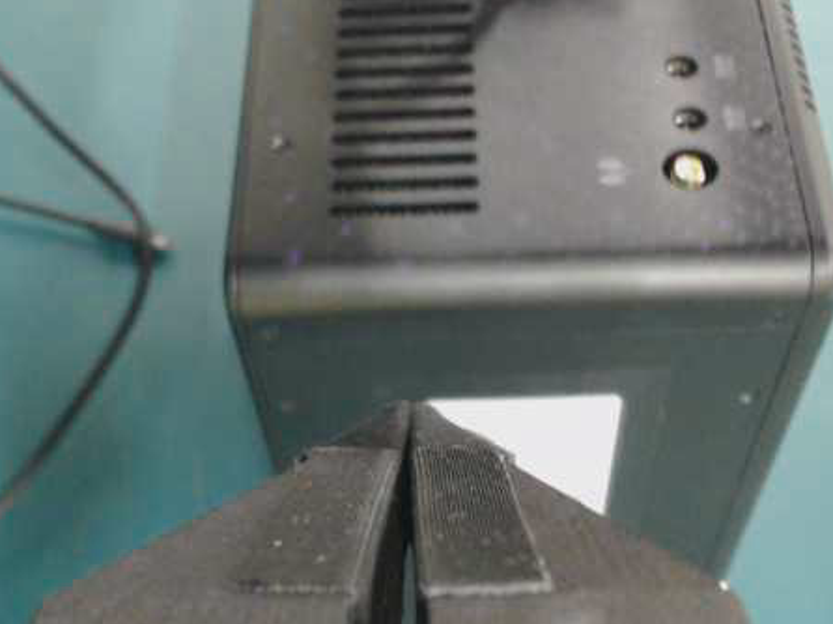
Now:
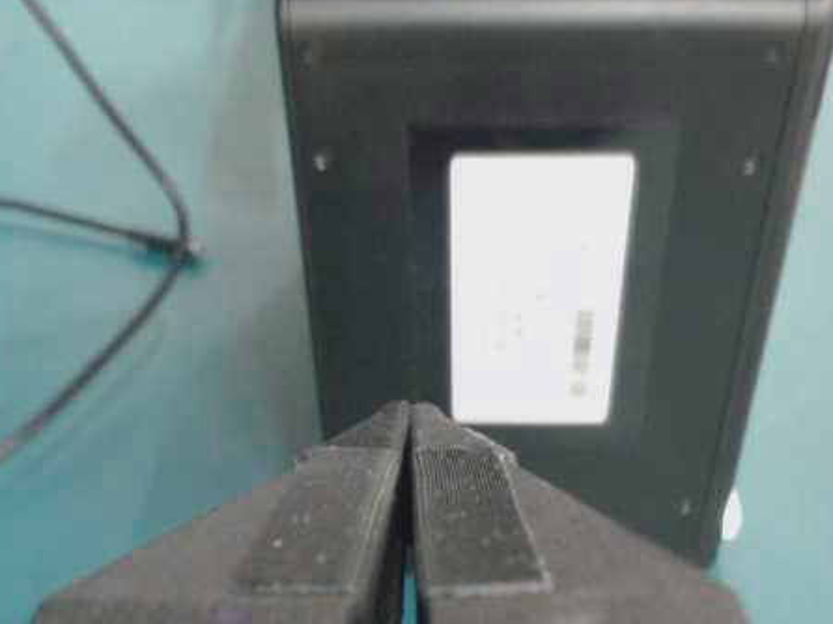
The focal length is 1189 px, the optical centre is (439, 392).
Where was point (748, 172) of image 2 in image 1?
[743, 403]
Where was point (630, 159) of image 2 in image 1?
[616, 398]
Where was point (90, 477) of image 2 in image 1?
[76, 539]
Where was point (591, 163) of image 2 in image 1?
[574, 402]
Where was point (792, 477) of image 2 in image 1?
[782, 521]
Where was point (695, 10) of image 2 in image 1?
[688, 281]
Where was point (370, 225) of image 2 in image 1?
hidden
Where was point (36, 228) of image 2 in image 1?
out of view
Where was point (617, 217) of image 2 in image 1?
[603, 436]
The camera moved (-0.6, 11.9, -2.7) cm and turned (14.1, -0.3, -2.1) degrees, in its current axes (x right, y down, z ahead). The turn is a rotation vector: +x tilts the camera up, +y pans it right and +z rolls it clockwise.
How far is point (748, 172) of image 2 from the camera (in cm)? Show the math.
Match in image 1: (743, 403)
Lens distortion: small
Corrected for the turn = (743, 403) rotated by (-14.1, 0.3, 2.1) degrees = (754, 714)
Parallax in y = 714 − 172 = 542 px
Pixels from centre = 714 − 392 = 322 px
Depth = (focal length × move down − pixels from centre × move ahead) / parallax = (1189 × 11.9 − 322 × (-2.7)) / 542 = (14149.1 − (-869.4)) / 542 = 15018.5 / 542 = 27.7 cm
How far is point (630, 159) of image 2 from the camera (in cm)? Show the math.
Match in image 1: (616, 398)
Lens distortion: small
Corrected for the turn = (616, 398) rotated by (-14.1, 0.3, 2.1) degrees = (623, 704)
Parallax in y = 704 − 159 = 545 px
Pixels from centre = 704 − 392 = 312 px
Depth = (focal length × move down − pixels from centre × move ahead) / parallax = (1189 × 11.9 − 312 × (-2.7)) / 545 = (14149.1 − (-842.4)) / 545 = 14991.5 / 545 = 27.5 cm
